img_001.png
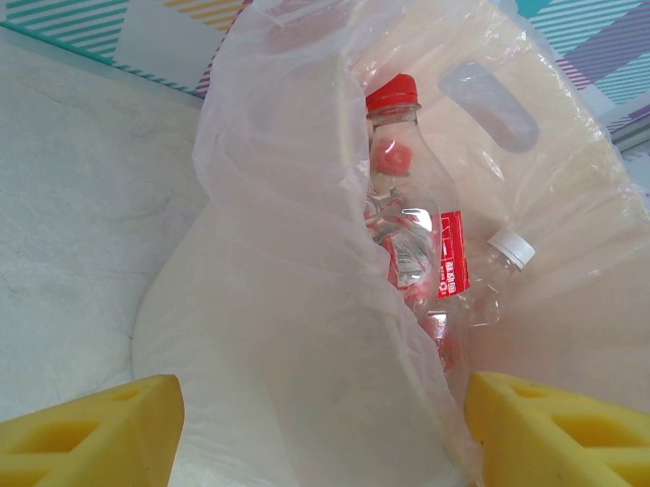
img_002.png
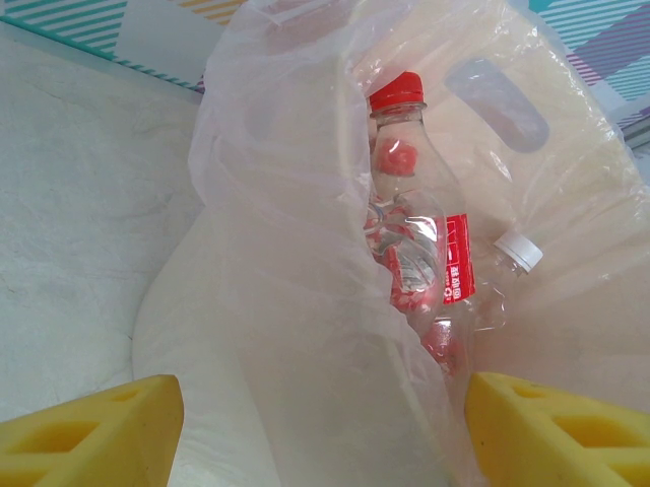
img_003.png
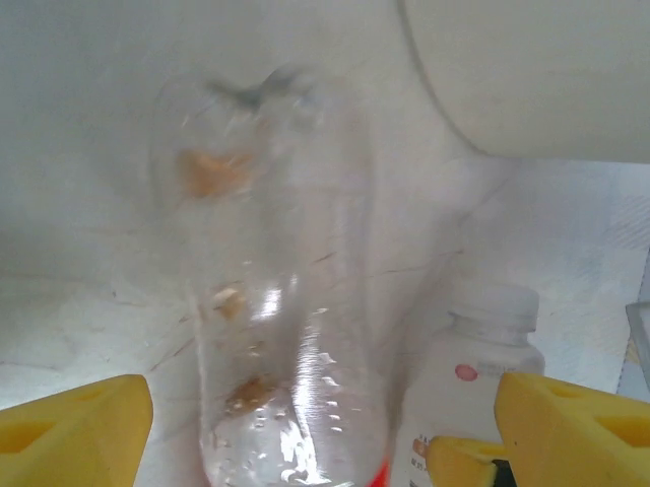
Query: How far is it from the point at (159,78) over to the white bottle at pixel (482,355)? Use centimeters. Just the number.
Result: 15.4
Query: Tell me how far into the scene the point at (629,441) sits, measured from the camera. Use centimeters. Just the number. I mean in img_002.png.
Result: 6.3
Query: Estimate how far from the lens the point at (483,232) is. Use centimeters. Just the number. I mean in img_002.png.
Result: 29.4
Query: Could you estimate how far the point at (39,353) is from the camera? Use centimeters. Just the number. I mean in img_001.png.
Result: 28.3
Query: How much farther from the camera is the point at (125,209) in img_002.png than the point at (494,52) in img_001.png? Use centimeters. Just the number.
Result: 12.4
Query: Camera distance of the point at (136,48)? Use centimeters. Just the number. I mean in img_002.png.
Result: 39.6
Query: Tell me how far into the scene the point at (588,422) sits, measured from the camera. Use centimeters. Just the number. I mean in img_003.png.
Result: 6.6
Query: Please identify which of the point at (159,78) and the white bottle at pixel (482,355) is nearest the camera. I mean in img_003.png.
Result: point at (159,78)
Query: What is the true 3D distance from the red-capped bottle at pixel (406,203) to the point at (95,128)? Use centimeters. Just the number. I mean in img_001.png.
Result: 30.7
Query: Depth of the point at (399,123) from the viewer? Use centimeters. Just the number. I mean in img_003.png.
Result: 19.1
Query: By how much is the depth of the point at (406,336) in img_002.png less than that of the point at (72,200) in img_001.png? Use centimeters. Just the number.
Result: 24.6
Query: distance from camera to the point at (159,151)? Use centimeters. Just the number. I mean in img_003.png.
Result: 12.4
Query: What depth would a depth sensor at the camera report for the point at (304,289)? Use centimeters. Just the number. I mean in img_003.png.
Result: 16.9
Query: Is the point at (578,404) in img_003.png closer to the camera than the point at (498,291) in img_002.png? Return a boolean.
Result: True
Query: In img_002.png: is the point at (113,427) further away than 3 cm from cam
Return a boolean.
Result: True
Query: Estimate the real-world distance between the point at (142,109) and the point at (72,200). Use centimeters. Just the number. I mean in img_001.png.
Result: 12.5
